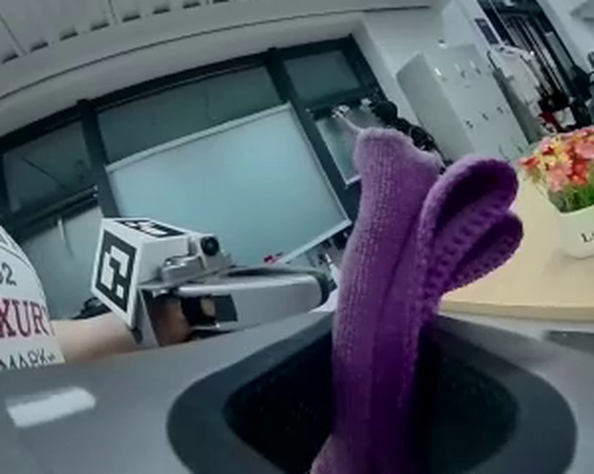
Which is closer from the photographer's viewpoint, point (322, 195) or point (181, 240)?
point (181, 240)

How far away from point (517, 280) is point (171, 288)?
0.518 meters

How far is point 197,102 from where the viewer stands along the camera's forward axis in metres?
2.699

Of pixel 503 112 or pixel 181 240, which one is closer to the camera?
pixel 181 240

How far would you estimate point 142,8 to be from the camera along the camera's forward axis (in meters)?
1.937

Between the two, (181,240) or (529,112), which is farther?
(529,112)

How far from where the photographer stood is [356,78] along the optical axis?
3.061 m

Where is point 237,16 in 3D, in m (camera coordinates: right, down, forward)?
(-0.631, -1.893, 2.261)

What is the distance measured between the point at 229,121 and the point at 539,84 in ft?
12.130

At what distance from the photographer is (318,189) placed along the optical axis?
9.177 ft

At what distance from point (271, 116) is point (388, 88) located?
1278mm

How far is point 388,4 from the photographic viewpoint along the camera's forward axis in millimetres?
2662

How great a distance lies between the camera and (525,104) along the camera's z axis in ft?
8.541

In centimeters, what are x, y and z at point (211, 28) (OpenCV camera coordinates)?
(-82.8, -172.3, 222.9)

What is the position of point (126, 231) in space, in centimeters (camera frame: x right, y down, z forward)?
(-14.2, -0.1, 24.9)

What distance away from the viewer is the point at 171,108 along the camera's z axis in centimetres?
265.2

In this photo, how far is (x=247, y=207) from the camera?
2.659m

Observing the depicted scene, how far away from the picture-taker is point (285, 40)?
2664 millimetres

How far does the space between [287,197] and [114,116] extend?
5.833ft

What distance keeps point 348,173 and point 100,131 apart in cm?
233.8

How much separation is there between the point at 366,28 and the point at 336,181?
5.646 ft
